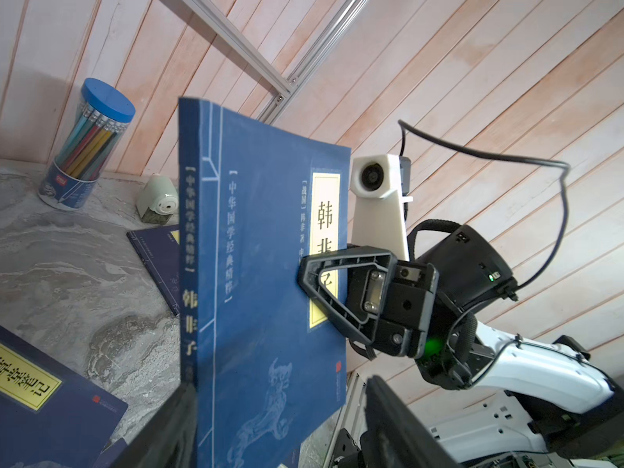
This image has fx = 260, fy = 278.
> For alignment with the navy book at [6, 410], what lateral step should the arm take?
Left 0.27 meters
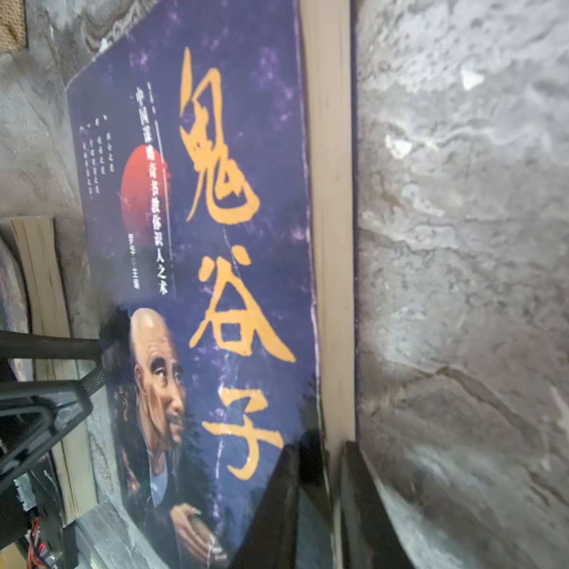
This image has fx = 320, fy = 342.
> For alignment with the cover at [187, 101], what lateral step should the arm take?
Left 0.05 meters
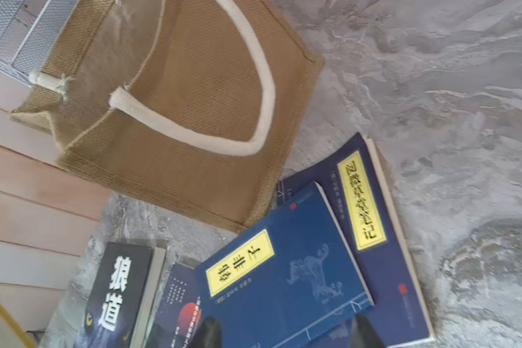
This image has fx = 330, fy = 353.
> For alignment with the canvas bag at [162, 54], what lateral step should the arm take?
Left 0.10 meters
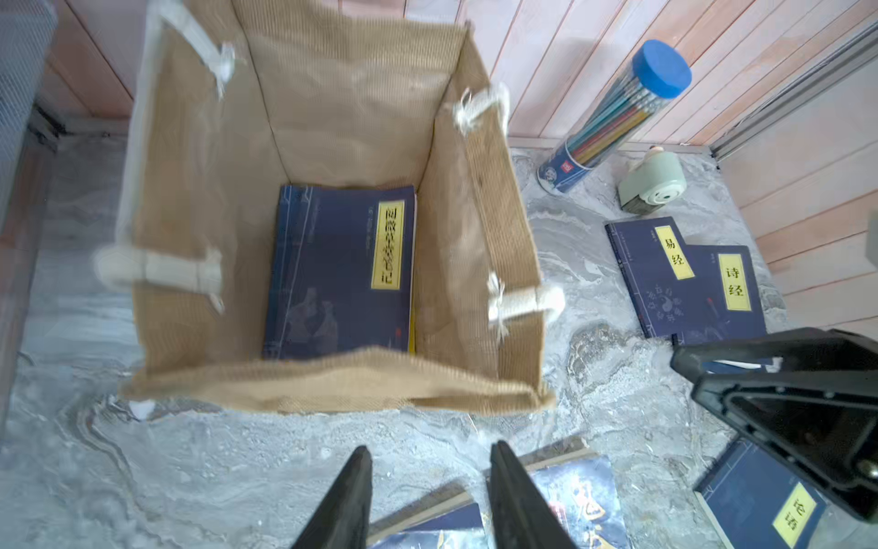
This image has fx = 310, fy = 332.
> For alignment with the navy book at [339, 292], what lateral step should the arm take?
Left 0.10 meters
